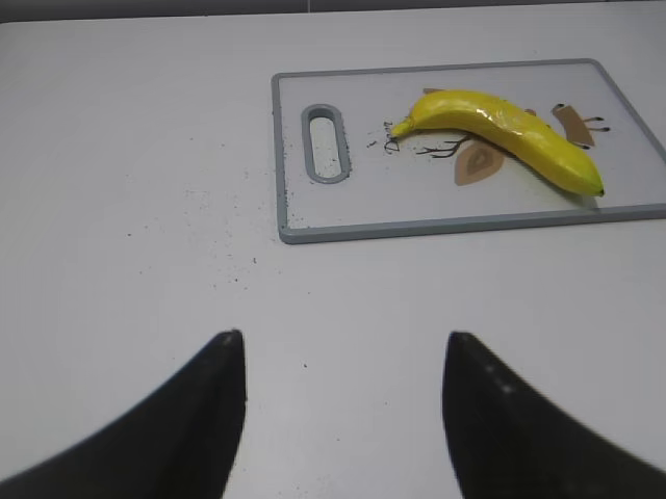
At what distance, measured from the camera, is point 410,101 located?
532 millimetres

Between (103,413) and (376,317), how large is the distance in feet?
0.635

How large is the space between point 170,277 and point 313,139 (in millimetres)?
192

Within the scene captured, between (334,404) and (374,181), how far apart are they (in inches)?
8.09

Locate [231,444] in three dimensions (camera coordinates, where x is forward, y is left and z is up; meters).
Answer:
(0.107, 0.022, -0.044)

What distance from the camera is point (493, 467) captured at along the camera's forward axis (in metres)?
0.088

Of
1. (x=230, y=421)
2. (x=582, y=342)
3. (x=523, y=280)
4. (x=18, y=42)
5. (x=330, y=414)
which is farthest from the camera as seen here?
(x=18, y=42)

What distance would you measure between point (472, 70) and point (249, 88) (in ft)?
0.808

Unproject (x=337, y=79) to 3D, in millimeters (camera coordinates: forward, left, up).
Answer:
(559, -2, 170)

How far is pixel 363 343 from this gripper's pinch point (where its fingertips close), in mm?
248

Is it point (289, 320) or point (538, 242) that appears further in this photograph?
point (538, 242)

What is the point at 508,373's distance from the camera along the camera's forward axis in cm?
9.7

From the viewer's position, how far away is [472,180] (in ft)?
1.502

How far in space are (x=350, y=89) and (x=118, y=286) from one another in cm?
30.7

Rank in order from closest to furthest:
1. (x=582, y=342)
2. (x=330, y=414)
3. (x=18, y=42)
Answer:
(x=330, y=414) < (x=582, y=342) < (x=18, y=42)

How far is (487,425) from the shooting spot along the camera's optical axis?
9.1 cm

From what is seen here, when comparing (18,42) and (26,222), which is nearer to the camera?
(26,222)

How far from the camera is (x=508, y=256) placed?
409mm

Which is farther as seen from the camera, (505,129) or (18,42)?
(18,42)

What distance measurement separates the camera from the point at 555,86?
54.3 centimetres

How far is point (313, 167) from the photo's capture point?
47.1cm

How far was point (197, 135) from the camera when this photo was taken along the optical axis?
1.668 ft

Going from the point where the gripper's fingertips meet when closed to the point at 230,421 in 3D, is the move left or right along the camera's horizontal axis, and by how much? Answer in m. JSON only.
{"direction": "left", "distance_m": 0.024}

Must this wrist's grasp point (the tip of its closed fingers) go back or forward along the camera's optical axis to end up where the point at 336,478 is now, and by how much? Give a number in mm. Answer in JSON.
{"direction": "forward", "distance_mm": 188}

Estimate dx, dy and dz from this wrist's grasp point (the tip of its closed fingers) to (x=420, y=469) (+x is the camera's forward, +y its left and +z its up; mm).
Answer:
(191, -49, -109)

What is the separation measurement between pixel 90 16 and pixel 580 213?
2.116 ft

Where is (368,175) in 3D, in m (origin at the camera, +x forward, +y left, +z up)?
(0.465, -0.030, 0.055)
